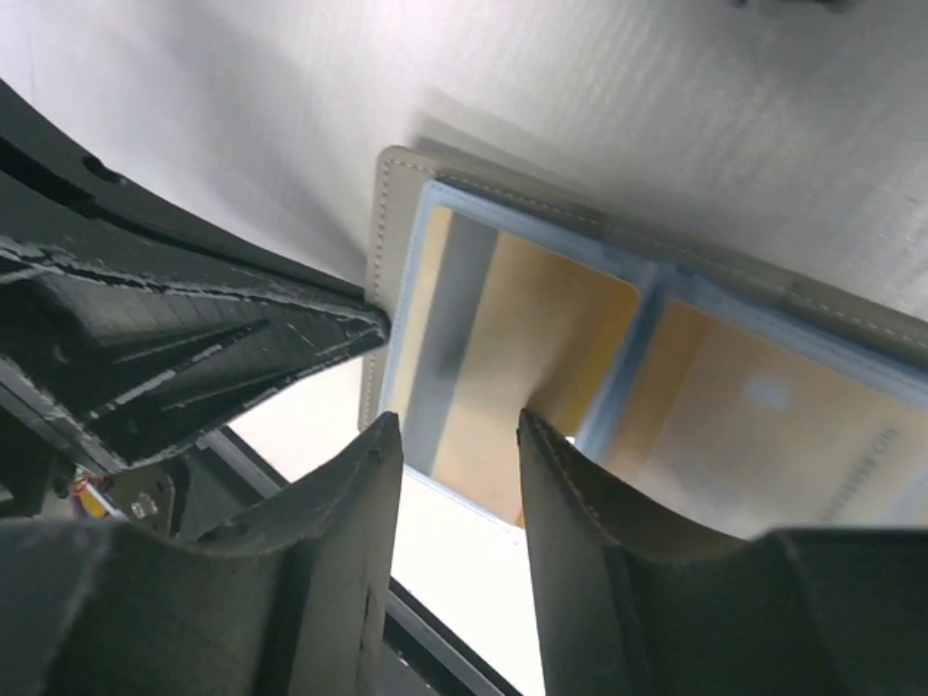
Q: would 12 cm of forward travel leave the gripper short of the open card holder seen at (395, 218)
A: No
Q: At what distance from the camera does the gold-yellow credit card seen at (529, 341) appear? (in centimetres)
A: 14.4 cm
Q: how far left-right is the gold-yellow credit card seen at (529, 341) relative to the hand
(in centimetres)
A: Right: 1.8 cm
